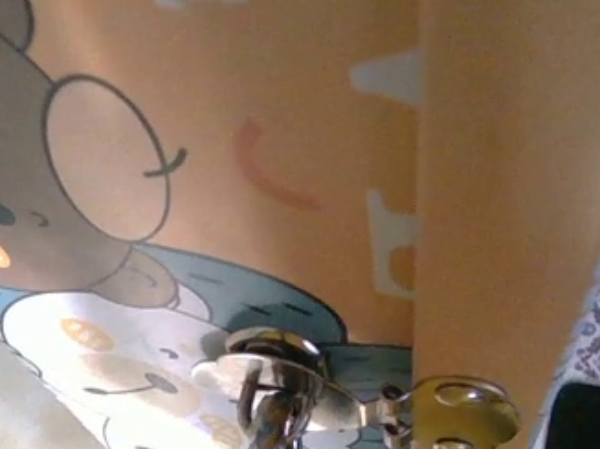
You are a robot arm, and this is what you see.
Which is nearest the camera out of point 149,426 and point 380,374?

Point 380,374, by the look of it.

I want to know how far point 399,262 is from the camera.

0.066 metres, roughly.

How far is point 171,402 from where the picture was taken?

About 0.105 metres.

